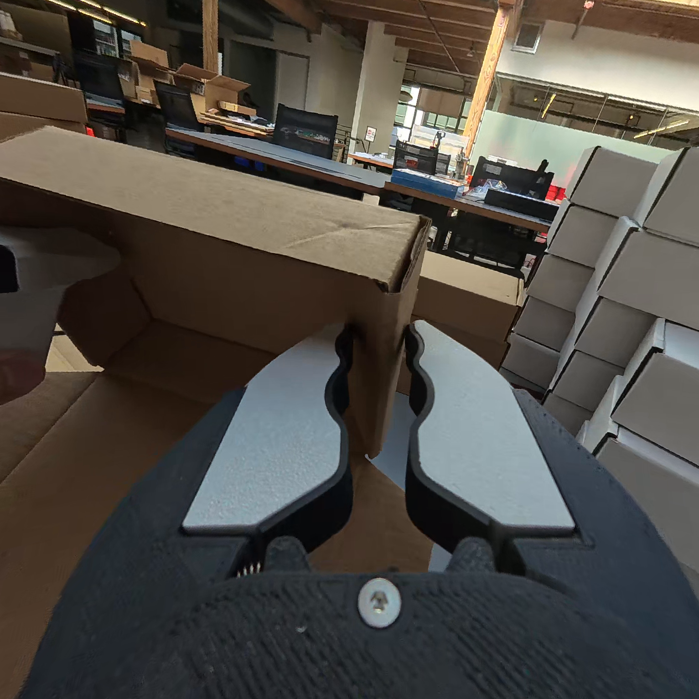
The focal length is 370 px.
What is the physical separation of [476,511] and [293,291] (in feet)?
0.401

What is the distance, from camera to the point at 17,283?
13.3 cm

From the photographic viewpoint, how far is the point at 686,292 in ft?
0.802

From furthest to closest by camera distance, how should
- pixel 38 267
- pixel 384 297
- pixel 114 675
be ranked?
pixel 38 267
pixel 384 297
pixel 114 675

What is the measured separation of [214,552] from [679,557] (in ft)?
0.888

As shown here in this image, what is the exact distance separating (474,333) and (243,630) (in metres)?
0.342

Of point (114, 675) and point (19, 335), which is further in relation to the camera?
point (19, 335)

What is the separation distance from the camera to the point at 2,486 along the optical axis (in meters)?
0.155

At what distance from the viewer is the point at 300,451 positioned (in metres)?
0.078

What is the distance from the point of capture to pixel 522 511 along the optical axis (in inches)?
2.48

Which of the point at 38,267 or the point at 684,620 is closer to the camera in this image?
the point at 684,620

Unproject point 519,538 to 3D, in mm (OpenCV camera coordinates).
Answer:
(29, 32, 60)

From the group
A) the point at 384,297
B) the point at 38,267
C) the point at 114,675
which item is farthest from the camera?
the point at 38,267

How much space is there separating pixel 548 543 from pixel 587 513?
0.41 inches

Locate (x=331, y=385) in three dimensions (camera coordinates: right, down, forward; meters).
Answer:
(-0.004, 0.009, 0.097)

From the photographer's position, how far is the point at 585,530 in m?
0.059

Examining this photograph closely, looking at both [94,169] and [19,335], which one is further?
[19,335]

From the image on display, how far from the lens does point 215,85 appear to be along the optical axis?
14.531 feet

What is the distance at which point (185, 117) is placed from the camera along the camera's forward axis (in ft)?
13.311

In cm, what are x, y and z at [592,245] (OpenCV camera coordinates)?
(26.2, -11.1, 36.8)

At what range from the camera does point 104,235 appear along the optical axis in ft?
0.580

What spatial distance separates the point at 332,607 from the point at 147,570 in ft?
0.100

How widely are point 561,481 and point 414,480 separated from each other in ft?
0.092
